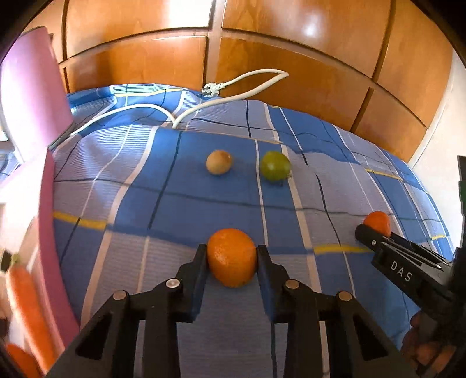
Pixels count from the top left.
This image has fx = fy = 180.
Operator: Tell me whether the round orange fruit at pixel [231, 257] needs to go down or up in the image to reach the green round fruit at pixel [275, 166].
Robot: Up
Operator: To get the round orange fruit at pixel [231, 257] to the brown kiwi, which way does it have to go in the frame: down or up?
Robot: Up
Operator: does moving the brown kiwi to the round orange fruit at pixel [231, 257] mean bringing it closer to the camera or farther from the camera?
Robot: Closer
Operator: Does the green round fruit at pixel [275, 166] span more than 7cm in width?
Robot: Nope
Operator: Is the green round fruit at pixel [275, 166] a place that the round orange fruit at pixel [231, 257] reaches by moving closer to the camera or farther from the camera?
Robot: Farther
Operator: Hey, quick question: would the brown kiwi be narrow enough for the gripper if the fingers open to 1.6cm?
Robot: Nope
